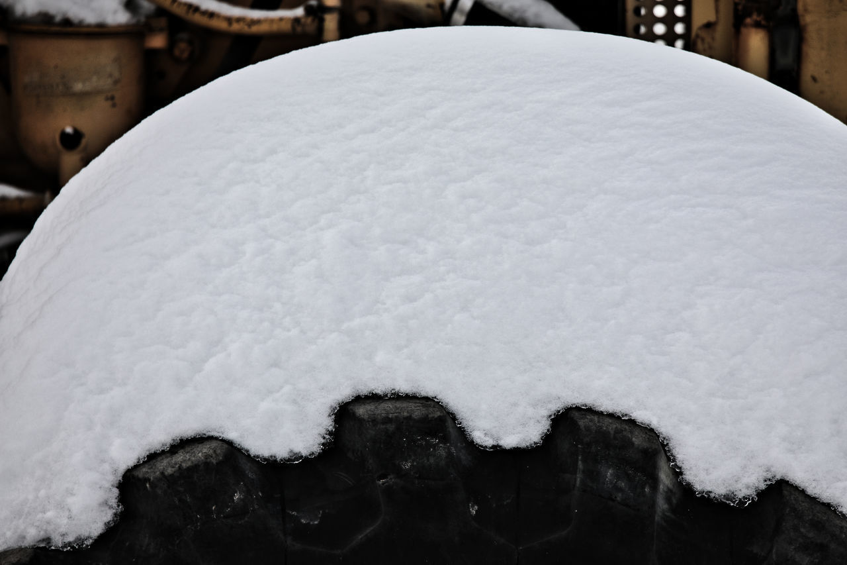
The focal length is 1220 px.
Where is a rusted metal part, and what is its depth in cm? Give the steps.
Pixel: (74, 90)
Endpoints: (33, 163), (109, 27)
Size in pixels = sqrt((109 - 33)**2 + (163 - 27)**2) = 156 px
Actual size ~ 24.0 cm
Depth = focal length * actual size / size in pixels = 1220 * 24.0 / 156 = 187.7 cm
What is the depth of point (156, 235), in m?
1.206
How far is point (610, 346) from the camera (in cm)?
113.2
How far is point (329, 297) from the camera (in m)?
1.159
